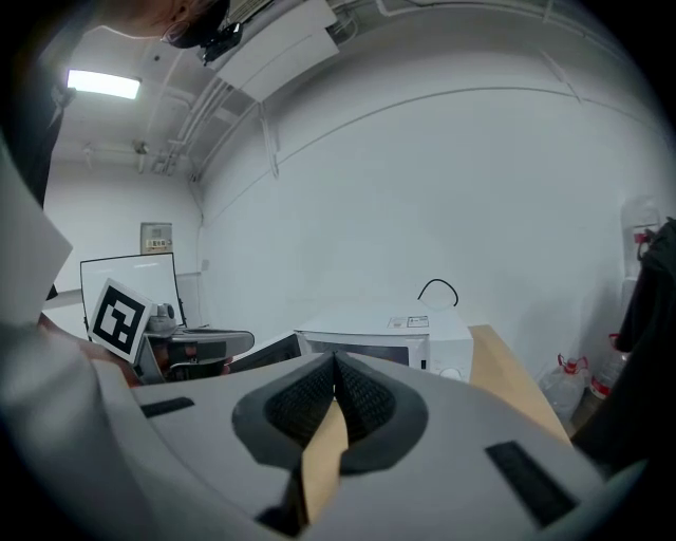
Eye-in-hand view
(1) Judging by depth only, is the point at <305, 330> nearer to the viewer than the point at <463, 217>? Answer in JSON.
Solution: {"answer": true}
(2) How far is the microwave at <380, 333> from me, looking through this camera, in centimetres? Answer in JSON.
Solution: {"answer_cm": 31.8}
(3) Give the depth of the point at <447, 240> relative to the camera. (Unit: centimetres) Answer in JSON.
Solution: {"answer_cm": 68.3}
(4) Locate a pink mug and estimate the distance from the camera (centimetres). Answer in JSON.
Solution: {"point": null, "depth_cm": null}
